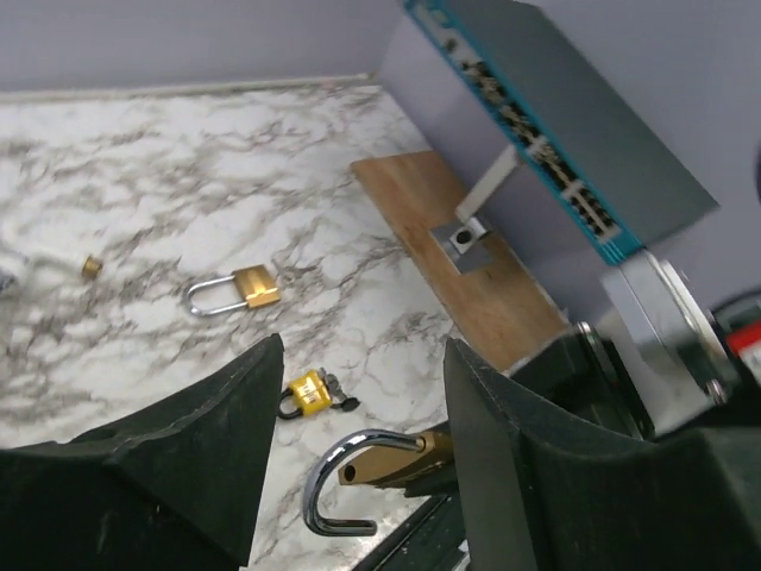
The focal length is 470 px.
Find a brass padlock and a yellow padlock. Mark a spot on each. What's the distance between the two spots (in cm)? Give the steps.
Brass padlock: pixel (255, 284), depth ≈ 60.2 cm
Yellow padlock: pixel (310, 395), depth ≈ 54.4 cm
Difference in the image plane ≈ 15.3 cm
Depth difference = 60.2 - 54.4 = 5.8 cm
Distance = sqrt(difference in the image plane^2 + depth difference^2) = sqrt(15.3^2 + 5.8^2) = 16.4 cm
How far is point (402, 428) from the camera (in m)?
0.607
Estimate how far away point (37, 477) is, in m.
0.046
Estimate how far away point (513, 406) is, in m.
0.091
